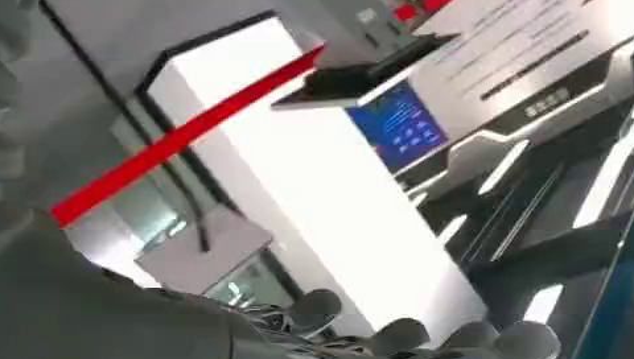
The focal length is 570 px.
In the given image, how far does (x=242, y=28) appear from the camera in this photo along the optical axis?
13.239 ft

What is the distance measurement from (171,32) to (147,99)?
677mm

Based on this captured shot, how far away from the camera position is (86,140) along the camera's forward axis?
13.765ft

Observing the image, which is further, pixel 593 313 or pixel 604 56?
pixel 604 56

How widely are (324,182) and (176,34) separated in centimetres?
128.5

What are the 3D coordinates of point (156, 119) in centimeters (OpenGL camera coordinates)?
(-103.8, 39.7, -401.6)

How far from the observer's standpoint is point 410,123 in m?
8.378

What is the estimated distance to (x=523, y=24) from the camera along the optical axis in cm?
697.3

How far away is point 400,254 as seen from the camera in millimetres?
3996

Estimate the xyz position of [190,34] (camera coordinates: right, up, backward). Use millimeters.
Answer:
(-752, 890, -3698)

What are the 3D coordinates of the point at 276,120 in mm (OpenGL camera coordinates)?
(-247, 390, -3912)

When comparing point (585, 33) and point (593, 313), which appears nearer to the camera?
point (593, 313)

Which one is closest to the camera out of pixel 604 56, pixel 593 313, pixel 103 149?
pixel 593 313

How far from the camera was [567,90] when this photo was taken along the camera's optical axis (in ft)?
22.316

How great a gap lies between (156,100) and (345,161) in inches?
51.23

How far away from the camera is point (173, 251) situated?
5.426ft

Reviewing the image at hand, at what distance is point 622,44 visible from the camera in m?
6.298

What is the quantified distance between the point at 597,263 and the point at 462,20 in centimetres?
478.4

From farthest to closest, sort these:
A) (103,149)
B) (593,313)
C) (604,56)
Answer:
(604,56), (103,149), (593,313)

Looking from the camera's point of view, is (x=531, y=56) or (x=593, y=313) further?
(x=531, y=56)

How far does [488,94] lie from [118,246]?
5240 mm

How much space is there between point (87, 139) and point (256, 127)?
1.229 metres

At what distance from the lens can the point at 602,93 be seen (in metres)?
6.289
